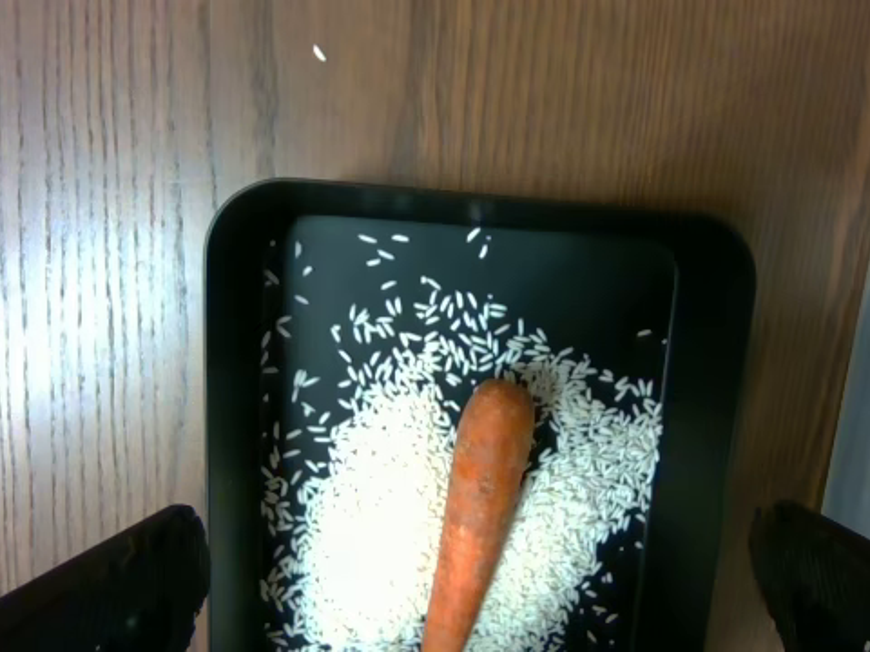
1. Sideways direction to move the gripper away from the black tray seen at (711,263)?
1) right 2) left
2
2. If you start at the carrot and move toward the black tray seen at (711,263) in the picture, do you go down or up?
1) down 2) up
2
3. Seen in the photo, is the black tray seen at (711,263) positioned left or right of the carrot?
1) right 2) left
1
